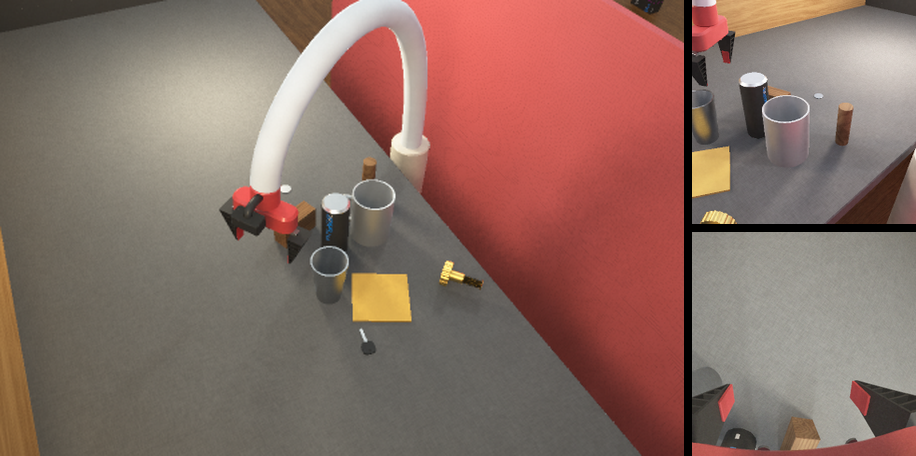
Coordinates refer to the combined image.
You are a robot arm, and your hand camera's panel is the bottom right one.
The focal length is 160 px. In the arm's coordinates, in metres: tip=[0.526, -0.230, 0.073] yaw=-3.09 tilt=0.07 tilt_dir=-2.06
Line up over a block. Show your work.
Block: at (801, 435)
Where the gripper would land: (786, 366)
Offset right in the image ~ 0.015 m
Offset up in the image ~ -0.084 m
Image right, in the arm's axes = (cos(yaw), sin(yaw)) = (cos(-3.09), sin(-3.09)) = (-0.999, -0.052)
Image up, in the arm's axes = (-sin(yaw), cos(yaw)) = (0.052, -0.999)
Move = offset right * image right + offset up * image up = 0.015 * (-0.999, -0.052) + (-0.084) * (0.052, -0.999) = (-0.019, 0.083) m
Target = tip + move = (0.526, -0.230) + (-0.019, 0.083) = (0.507, -0.147) m
Distance to move = sqrt((-0.019)**2 + 0.083**2) = 0.085 m
Lined up already (within 0.02 m)? 0.085 >= 0.02, so no
